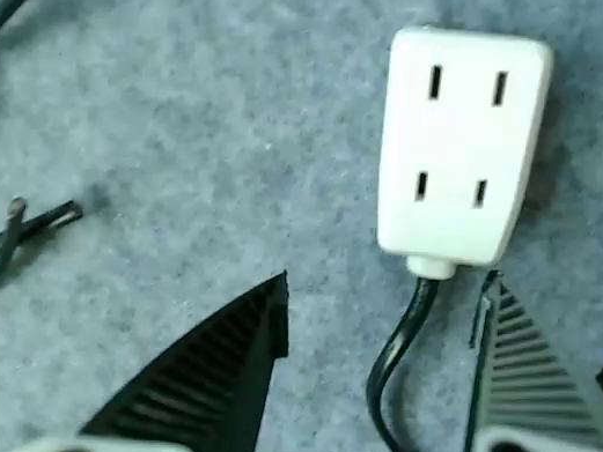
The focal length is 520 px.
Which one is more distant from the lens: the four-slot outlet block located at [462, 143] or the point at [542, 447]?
the four-slot outlet block located at [462, 143]
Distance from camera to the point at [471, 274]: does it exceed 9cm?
yes
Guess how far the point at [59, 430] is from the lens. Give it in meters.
around 0.183m
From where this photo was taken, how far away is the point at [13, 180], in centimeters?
around 14.6cm
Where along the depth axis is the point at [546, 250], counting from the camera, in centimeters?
around 12.9cm
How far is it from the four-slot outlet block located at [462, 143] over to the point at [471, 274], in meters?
around 0.046m
